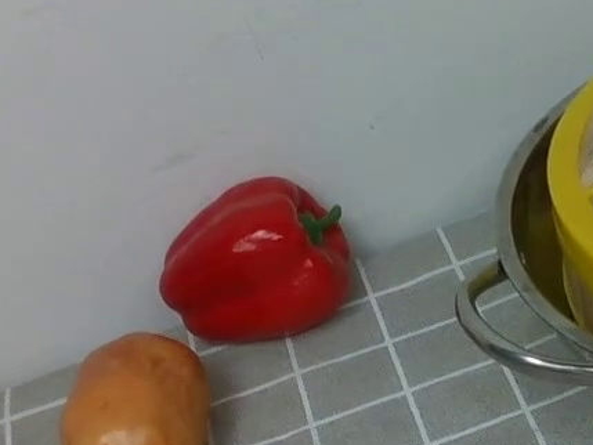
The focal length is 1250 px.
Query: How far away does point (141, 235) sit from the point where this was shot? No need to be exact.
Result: 0.66 metres
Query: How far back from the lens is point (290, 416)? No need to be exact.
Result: 0.60 metres
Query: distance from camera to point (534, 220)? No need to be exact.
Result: 0.56 metres
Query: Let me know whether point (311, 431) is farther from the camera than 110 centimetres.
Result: no
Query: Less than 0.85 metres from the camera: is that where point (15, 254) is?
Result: yes
